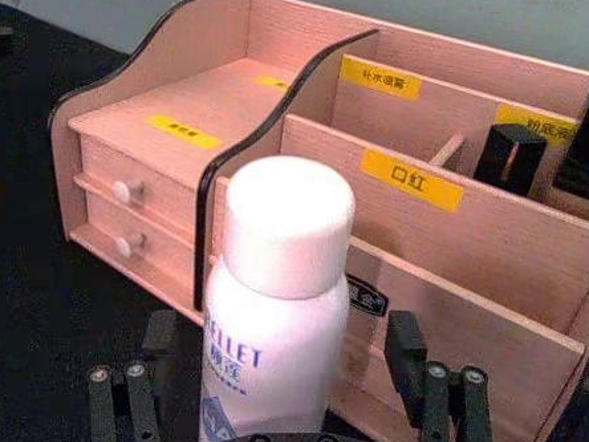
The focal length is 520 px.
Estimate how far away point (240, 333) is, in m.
0.144
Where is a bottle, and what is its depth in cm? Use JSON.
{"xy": [277, 294], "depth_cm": 13.9}
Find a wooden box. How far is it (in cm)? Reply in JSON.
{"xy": [244, 74], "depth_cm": 38.8}
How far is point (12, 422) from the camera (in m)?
0.228
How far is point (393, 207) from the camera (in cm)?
25.9
